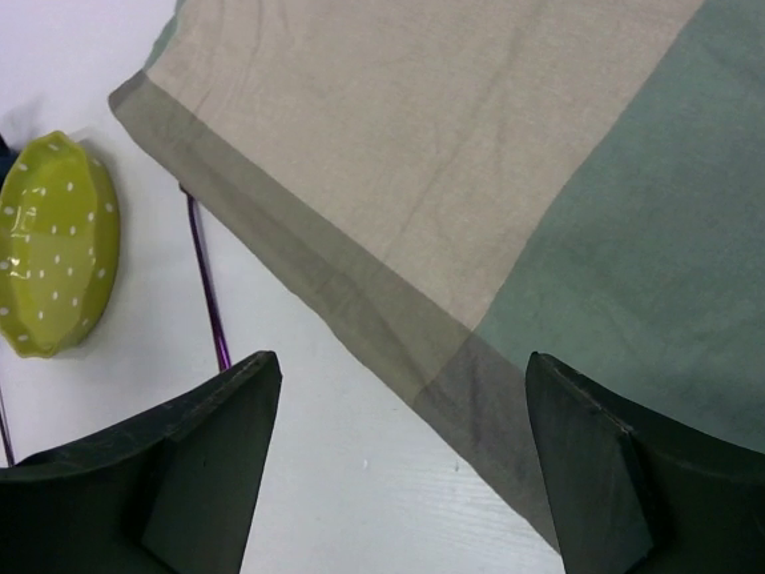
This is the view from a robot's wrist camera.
[request] Side offset from my fingertips to the yellow-green dotted plate at 56,225? (in inches)
[reply] 12.0 inches left.
[request] how much further does the gripper need to advance to be level with the yellow-green dotted plate at 56,225
(in inches)
[reply] 10.2 inches.
